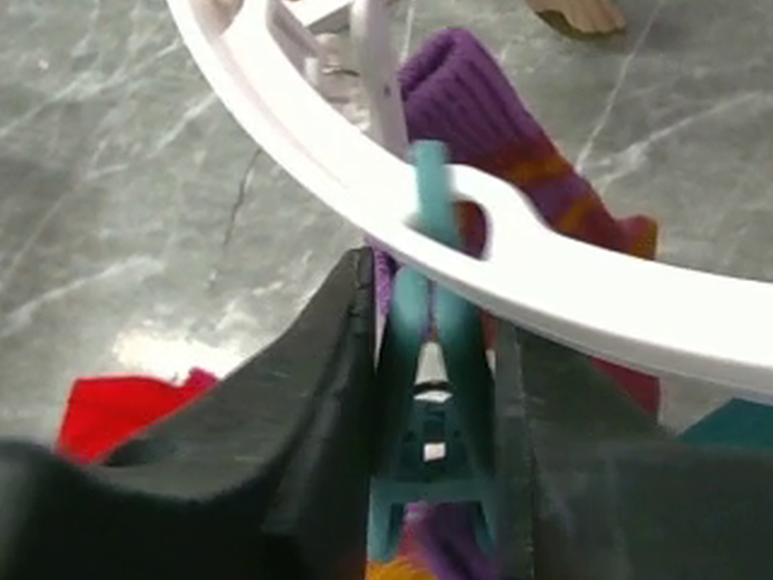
Q1. Please say distance from gripper finger tip until the teal peg at (436, 431). Tell me briefly.
A1. approx 1.2 inches

